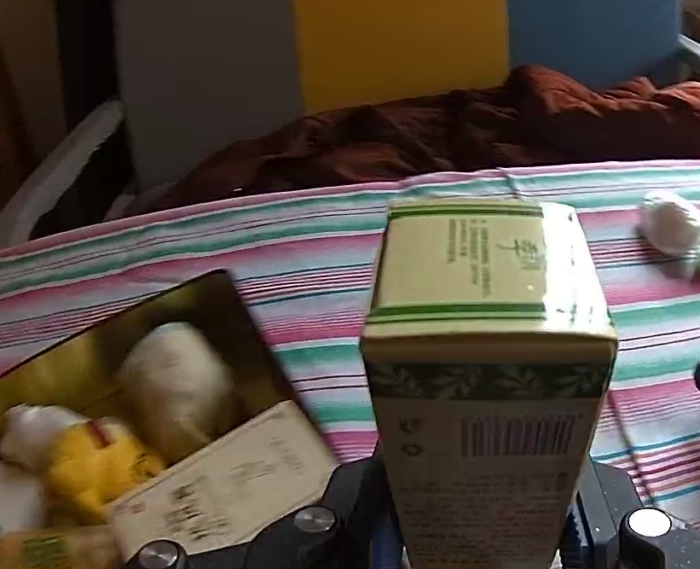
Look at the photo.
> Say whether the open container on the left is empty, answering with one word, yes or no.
No
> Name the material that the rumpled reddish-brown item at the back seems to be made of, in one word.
Fabric
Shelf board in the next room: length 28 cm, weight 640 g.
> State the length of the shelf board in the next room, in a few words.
28 cm long
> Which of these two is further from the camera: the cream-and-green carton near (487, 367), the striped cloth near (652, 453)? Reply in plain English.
I think the striped cloth.
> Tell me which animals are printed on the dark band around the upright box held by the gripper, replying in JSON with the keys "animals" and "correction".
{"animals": null, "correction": "The dark band shows leaves, not animals."}
